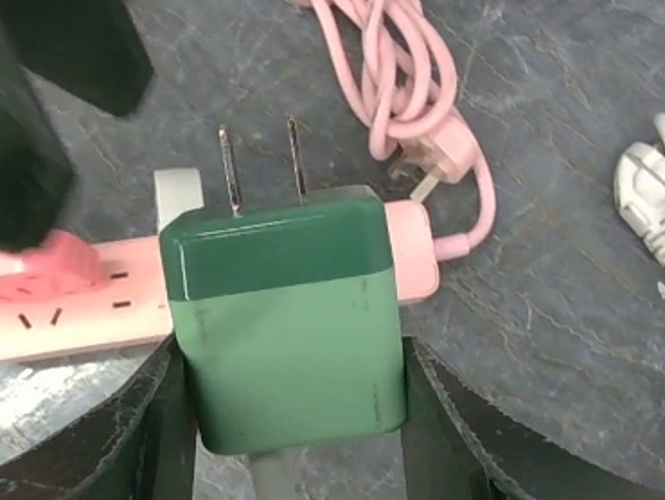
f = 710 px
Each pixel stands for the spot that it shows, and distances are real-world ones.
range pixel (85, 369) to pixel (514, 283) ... 0.203 metres
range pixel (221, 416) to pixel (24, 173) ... 0.066 metres
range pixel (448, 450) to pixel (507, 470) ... 0.016 metres
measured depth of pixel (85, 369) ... 0.317 metres
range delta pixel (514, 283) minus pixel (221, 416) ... 0.204 metres
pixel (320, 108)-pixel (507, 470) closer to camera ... pixel (507, 470)
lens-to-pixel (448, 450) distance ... 0.096 metres
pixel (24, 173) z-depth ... 0.077 metres
